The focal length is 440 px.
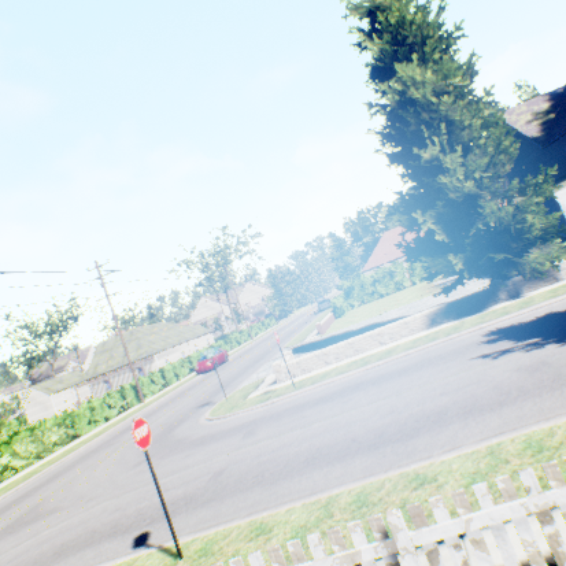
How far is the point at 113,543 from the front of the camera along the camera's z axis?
9.61m

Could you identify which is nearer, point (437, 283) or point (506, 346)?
point (506, 346)

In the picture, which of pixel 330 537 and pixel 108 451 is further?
pixel 108 451

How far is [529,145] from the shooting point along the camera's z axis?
3199 cm

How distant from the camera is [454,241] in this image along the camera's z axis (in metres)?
18.6

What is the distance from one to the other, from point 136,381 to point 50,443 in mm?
8723

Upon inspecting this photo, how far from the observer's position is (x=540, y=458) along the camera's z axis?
603 centimetres

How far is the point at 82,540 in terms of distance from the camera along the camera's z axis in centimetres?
1049

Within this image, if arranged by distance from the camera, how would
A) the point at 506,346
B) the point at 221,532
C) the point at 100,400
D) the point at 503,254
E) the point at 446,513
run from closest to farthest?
the point at 446,513 → the point at 221,532 → the point at 506,346 → the point at 503,254 → the point at 100,400

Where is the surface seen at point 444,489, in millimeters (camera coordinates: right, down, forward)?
(2257, 2845, 6264)

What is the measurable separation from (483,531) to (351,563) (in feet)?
6.79

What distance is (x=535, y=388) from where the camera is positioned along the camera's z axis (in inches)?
338

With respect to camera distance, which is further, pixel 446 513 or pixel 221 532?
pixel 221 532

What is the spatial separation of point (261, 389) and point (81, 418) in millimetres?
16534

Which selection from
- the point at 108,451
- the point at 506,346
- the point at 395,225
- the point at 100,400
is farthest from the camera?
the point at 395,225

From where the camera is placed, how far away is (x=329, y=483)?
27.1 ft

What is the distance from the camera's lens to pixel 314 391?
16.1m

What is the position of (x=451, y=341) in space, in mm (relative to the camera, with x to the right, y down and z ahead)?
(5837, 1980, 15149)

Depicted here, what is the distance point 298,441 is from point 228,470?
1.84 meters

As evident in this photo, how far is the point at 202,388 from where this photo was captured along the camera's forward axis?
30515mm

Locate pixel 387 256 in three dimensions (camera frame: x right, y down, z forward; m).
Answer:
(15.07, -3.94, 62.53)

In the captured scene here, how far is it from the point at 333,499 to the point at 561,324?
8.63 metres

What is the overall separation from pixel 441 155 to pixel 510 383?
36.3ft
